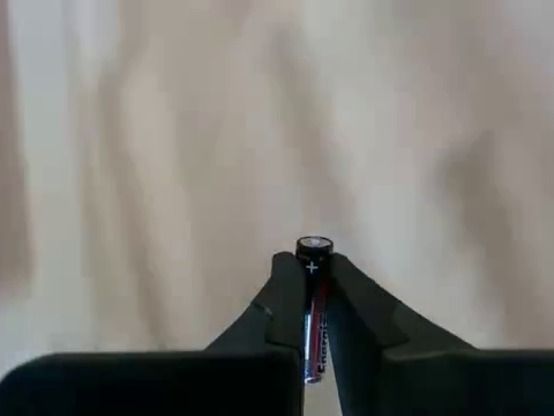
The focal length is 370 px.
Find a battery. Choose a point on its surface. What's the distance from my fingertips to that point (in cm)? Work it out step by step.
Where the fingertips would meet: at (316, 271), depth ≈ 10.9 cm
Battery: at (314, 247), depth ≈ 9.7 cm
Ahead = object depth - fingertip depth = 9.7 - 10.9 = -1.2 cm
Right of the fingertips ≈ -0.2 cm
Down from the fingertips ≈ -0.8 cm
Total distance = sqrt(ahead^2 + right^2 + down^2) = sqrt((-1.2)^2 + (-0.2)^2 + (-0.8)^2) = 1.5 cm
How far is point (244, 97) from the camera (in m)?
0.205
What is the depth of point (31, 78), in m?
0.224
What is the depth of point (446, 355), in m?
0.041
